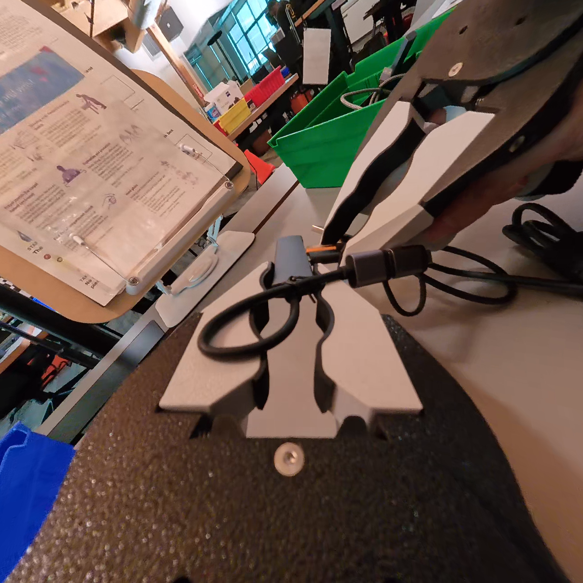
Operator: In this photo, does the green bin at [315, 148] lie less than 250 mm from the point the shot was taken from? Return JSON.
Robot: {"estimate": false}
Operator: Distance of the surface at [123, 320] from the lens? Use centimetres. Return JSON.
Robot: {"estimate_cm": 279.4}
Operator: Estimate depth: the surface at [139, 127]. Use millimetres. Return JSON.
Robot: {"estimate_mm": 352}
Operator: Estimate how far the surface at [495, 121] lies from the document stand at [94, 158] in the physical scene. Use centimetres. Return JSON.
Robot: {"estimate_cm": 42.6}
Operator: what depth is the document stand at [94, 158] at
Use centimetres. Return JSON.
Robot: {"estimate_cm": 32.5}
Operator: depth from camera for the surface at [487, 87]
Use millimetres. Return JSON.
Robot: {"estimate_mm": 106}
